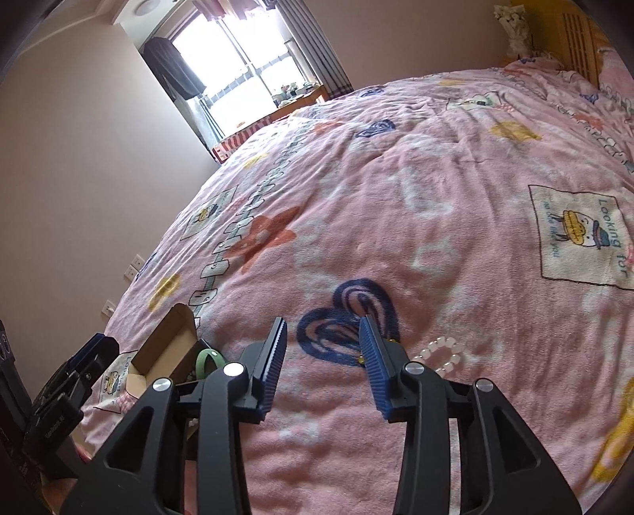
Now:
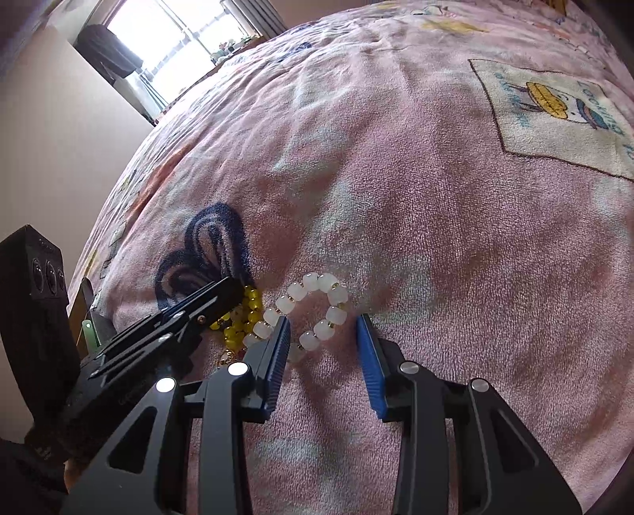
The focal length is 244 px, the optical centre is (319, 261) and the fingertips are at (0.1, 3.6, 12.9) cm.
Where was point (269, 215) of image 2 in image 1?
[412, 298]
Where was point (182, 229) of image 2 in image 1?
[328, 291]
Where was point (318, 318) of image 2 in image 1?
[445, 361]
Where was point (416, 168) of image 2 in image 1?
[499, 285]
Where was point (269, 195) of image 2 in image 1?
[411, 284]
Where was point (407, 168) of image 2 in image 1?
[495, 285]
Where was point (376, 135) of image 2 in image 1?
[478, 258]
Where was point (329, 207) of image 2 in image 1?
[451, 300]
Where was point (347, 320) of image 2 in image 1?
[460, 361]
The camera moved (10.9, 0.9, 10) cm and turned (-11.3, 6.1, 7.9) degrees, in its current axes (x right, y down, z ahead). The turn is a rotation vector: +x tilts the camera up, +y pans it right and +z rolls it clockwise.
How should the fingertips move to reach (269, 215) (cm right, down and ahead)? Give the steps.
Match in image 1: (412, 298)
Lens distortion: too large to triangulate
Depth by eye ~ 15.9 cm
Right of the camera = (x - centre x) * depth / focal length = (269 - 319) * 15.9 / 244 = -3.3 cm
Down from the camera = (y - centre y) * depth / focal length = (215 - 261) * 15.9 / 244 = -3.0 cm
From the fingertips = (right, down, depth) - fingertips = (-3.3, -3.0, 15.9) - (0.1, 3.6, 12.9) = (-3.4, -6.6, 3.0) cm
Between the fingers? no
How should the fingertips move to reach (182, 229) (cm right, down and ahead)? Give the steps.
Match in image 1: (328, 291)
Lens distortion: too large to triangulate
Depth by eye ~ 20.0 cm
Right of the camera ~ -12.8 cm
Down from the camera ~ -2.9 cm
From the fingertips = (right, down, depth) - fingertips = (-12.8, -2.9, 20.0) - (0.1, 3.6, 12.9) = (-12.9, -6.5, 7.1) cm
Between the fingers? no
